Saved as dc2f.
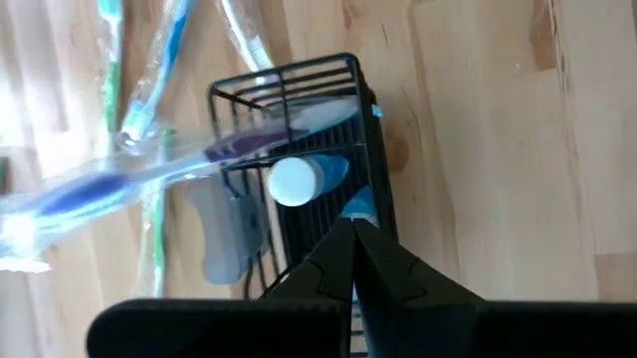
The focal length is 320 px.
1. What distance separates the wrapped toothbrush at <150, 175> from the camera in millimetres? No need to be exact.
124
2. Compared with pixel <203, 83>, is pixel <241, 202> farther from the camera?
No
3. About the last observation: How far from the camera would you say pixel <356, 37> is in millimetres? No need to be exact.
235
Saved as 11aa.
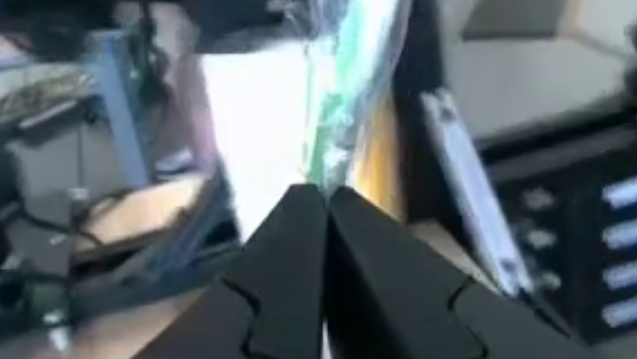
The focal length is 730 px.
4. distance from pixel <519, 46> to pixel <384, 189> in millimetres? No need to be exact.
2892
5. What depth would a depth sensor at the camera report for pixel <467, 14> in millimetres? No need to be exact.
3394
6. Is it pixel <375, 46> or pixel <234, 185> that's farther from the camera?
pixel <234, 185>
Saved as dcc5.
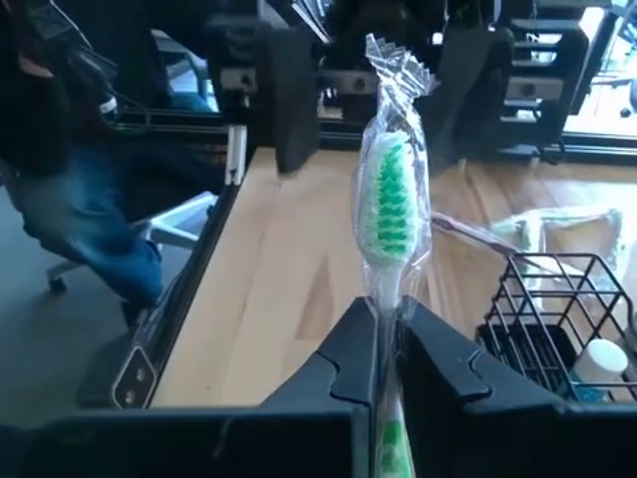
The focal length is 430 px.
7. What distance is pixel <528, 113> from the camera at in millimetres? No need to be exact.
205
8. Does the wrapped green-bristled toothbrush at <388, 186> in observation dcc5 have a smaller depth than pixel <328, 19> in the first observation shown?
Yes
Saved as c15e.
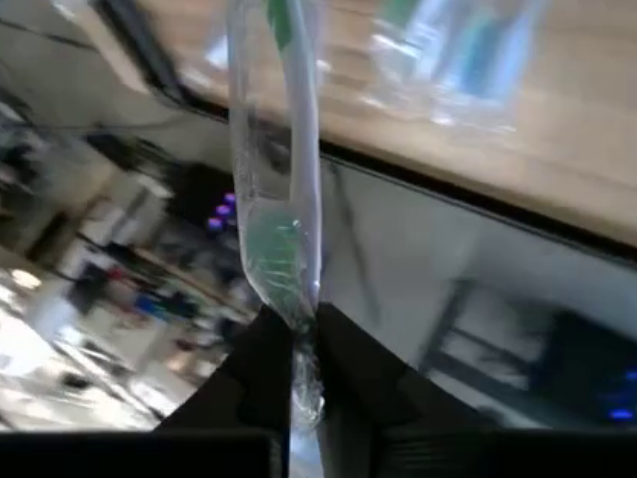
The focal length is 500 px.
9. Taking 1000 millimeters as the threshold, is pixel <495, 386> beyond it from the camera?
Yes
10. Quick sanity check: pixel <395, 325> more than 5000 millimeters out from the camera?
No
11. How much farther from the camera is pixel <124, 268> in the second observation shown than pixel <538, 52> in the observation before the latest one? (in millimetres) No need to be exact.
390
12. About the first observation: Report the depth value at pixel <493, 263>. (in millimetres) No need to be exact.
226
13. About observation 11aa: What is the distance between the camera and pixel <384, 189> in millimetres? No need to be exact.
468
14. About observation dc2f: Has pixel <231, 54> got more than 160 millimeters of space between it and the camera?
Yes
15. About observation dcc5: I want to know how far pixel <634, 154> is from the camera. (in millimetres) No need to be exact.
615
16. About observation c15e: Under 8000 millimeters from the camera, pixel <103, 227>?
Yes
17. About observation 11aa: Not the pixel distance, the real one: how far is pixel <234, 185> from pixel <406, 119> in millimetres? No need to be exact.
154
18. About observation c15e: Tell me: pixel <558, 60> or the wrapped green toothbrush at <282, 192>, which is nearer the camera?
wrapped green toothbrush at <282, 192>
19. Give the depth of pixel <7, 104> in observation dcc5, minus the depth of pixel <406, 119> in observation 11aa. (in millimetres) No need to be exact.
197
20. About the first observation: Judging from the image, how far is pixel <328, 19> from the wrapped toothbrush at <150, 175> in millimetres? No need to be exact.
180
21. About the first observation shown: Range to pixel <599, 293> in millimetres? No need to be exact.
213
